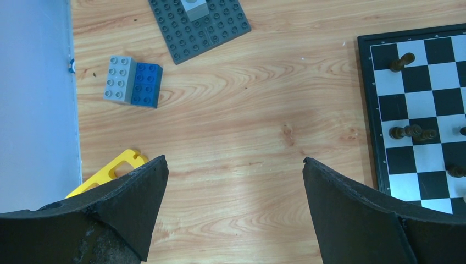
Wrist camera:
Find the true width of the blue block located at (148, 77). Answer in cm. It's about 3.7 centimetres across.
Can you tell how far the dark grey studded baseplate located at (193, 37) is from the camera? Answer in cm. Close to 36.0 centimetres.
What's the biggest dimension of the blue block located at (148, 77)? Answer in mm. Maybe 63 millimetres.
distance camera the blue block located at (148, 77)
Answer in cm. The blue block located at (148, 77) sits about 34.7 centimetres away.
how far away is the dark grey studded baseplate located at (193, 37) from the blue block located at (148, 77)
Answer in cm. The distance is about 9.1 centimetres.
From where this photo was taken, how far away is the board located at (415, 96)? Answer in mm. Around 317 millimetres.
